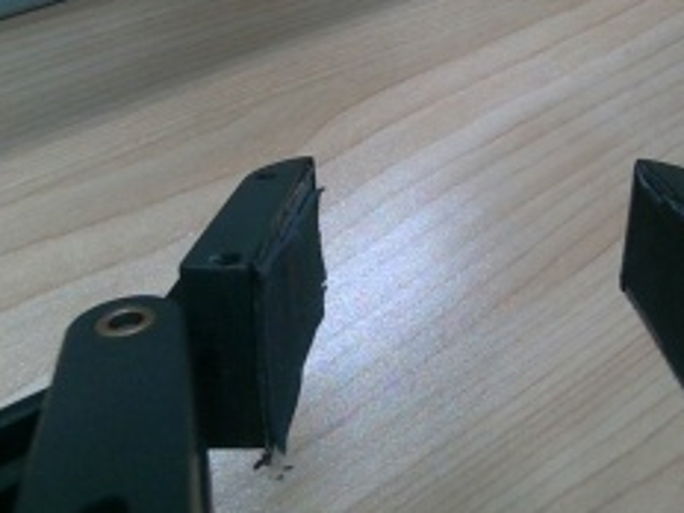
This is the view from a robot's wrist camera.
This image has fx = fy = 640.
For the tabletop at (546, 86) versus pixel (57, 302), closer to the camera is pixel (57, 302).
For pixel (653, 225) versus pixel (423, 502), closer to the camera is pixel (653, 225).
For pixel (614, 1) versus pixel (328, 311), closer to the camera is pixel (328, 311).
